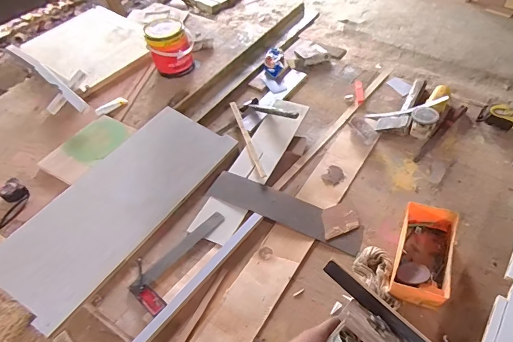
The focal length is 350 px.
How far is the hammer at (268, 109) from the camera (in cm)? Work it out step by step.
Edge pixels: (239, 107), (298, 115)
True size across the line of sight ~ 20.0 cm
Size in pixels = sqrt((298 - 239)**2 + (115 - 107)**2) = 60 px
Distance = focal length * true size / size in pixels = 350 * 20.0 / 60 = 116.7 cm
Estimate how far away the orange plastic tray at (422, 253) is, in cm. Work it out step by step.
Edge pixels: (436, 207), (414, 305)
True size across the line of sight ~ 24.6 cm
Size in pixels = sqrt((436 - 414)**2 + (305 - 207)**2) = 100 px
Distance = focal length * true size / size in pixels = 350 * 24.6 / 100 = 86.1 cm
